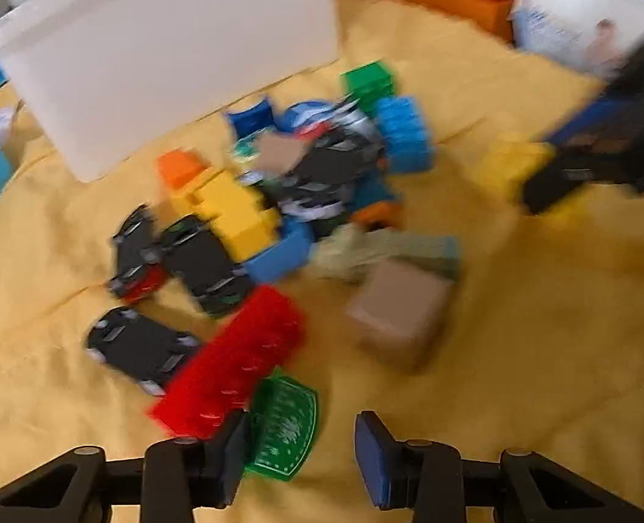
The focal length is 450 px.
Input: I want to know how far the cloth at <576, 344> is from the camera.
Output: ~159 mm
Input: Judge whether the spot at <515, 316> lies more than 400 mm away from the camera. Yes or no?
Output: No
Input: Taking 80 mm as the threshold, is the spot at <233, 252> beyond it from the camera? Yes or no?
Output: Yes
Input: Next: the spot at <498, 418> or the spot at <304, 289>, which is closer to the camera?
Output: The spot at <498, 418>
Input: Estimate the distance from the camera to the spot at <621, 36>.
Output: ~252 mm
